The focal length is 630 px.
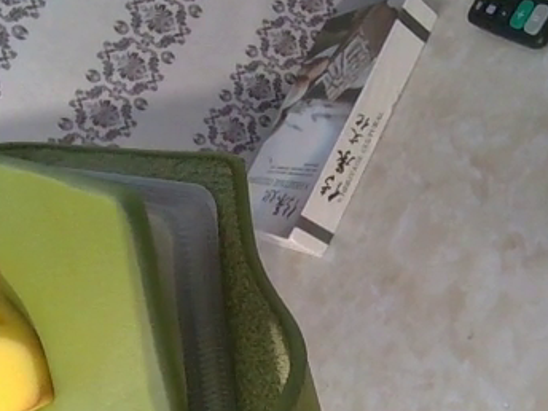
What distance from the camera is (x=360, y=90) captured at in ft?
1.975

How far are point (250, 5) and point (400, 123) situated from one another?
255 millimetres

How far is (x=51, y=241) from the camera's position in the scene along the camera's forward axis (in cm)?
11.7

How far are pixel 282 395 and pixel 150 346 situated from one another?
0.022 m

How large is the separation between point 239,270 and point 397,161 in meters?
0.481

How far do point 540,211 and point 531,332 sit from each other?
85 millimetres

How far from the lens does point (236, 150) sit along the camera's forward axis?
0.779m

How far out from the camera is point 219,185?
0.341 feet

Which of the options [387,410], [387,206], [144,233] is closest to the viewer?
[144,233]

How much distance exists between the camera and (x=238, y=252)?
10.2 cm

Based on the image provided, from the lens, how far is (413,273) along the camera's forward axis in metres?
0.471

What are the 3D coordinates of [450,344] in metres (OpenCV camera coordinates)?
(0.117, 0.093, 0.403)

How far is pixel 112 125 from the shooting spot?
0.725 meters

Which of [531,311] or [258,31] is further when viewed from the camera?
[258,31]

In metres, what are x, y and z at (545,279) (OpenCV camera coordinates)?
(0.165, 0.044, 0.362)

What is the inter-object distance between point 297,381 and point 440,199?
410 millimetres

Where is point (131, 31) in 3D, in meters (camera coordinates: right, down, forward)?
(-0.149, -0.184, 0.709)

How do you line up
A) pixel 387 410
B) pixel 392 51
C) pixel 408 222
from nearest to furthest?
pixel 387 410, pixel 408 222, pixel 392 51

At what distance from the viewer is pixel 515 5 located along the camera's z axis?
49.9 centimetres

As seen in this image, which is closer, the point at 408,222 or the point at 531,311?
the point at 531,311

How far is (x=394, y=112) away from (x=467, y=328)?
0.897 feet

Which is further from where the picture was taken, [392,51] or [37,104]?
[37,104]

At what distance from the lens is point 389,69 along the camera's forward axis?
0.609 metres
